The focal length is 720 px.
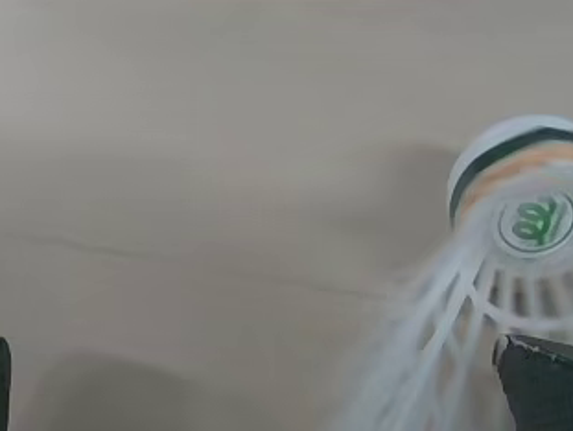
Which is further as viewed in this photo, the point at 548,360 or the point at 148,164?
the point at 148,164

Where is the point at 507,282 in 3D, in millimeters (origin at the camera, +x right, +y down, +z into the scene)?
(34, 11, 116)

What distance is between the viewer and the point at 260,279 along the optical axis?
0.115 m

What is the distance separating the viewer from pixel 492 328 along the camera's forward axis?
11.2 cm

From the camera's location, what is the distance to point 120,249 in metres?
0.118

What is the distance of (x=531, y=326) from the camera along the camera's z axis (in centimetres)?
11.4

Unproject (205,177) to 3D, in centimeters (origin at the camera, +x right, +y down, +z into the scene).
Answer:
(-1.5, -0.7, 13.2)

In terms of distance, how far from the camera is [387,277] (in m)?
0.119

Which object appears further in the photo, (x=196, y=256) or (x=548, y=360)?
(x=196, y=256)

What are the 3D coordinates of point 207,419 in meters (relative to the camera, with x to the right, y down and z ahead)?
(-0.011, 0.029, 0.099)

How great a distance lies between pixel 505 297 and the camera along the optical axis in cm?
11.6

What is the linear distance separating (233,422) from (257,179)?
4.8 centimetres

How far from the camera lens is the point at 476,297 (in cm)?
11.3

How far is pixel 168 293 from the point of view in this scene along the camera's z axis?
11.1 centimetres

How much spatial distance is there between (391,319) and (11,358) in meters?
0.058

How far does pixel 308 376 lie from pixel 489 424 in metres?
0.027

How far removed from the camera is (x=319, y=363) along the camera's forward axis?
0.353 feet

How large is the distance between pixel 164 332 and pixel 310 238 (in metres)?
0.030

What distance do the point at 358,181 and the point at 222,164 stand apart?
0.025 metres

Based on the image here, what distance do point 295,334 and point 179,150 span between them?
0.047m
